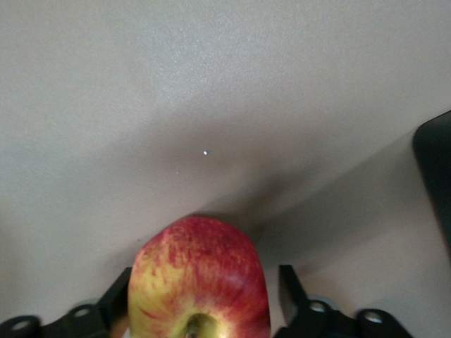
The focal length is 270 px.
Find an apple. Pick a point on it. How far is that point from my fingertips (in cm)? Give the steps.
Where the fingertips would meet: pixel (210, 275), depth ≈ 16.4 cm
Apple: pixel (198, 285), depth ≈ 11.0 cm
Ahead = object depth - fingertip depth = 11.0 - 16.4 = -5.4 cm
Right of the fingertips ≈ -0.1 cm
Down from the fingertips ≈ -1.7 cm
Distance = √(ahead² + right² + down²) = √((-5.4)² + (-0.1)² + (-1.7)²) = 5.7 cm
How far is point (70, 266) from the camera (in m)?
0.170
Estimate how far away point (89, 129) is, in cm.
15.2
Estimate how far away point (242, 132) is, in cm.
15.6
